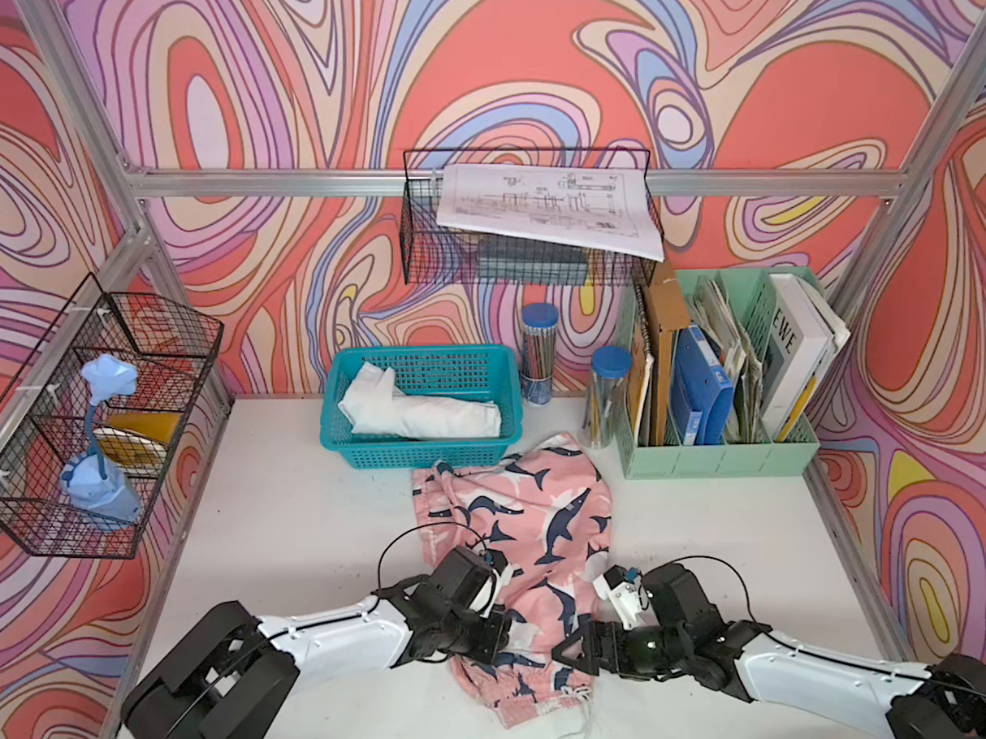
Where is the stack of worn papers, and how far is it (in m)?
(748, 417), 1.019 m
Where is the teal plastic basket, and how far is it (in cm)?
(386, 405), 112.1 cm
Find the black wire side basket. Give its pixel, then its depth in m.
(96, 437), 0.715 m
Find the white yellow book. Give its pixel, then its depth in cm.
(808, 334), 94.4 cm
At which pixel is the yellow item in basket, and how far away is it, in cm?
(140, 442), 71.9 cm
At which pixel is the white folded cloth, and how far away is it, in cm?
(373, 404), 111.7 cm
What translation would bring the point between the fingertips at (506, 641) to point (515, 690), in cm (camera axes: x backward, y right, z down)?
6.4, 1.0, 4.6
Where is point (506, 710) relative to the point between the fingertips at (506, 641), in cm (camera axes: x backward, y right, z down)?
5.4, -0.2, 7.7
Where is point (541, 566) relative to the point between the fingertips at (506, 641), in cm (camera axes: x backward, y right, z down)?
-9.6, 6.1, -9.3
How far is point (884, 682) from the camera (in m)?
0.496
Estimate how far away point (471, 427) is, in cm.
108.6
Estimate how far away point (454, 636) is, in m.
0.738
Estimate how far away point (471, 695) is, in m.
0.836
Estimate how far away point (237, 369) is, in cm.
120.6
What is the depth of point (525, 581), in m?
0.949
